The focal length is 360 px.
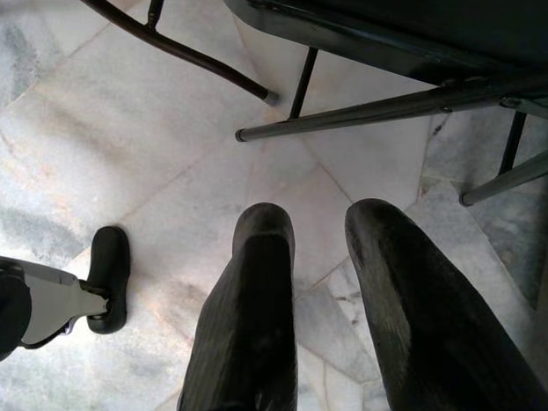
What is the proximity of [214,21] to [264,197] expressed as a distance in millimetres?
352

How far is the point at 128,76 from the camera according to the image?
68.0 centimetres

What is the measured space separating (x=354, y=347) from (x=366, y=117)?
0.461m

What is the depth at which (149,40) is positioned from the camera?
536 millimetres

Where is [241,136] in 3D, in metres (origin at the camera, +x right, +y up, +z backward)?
(-0.060, 0.125, -0.644)

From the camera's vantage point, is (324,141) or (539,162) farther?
(324,141)

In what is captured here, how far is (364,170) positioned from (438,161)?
0.138 metres

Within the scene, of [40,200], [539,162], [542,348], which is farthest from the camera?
[40,200]

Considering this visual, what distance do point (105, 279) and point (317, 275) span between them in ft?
1.246

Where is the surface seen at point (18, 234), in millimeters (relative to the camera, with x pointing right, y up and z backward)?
(-494, -56, -684)

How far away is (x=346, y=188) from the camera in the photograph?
26.02 inches

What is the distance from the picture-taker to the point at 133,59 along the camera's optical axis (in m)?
0.680

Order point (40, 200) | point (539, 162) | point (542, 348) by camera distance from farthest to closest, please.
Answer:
point (40, 200)
point (542, 348)
point (539, 162)

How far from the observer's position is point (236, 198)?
666mm

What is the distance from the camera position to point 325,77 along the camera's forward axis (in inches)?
26.06

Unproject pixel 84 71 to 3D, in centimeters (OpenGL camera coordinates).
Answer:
(-37.0, 26.1, -68.5)

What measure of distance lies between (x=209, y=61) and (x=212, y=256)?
1.126 feet

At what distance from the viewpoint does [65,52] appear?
2.258ft

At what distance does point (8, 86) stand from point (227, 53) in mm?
439

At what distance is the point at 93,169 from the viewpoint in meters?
0.679

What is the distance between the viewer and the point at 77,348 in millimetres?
672

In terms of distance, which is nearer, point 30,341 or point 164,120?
point 30,341

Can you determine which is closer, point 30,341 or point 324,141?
point 30,341
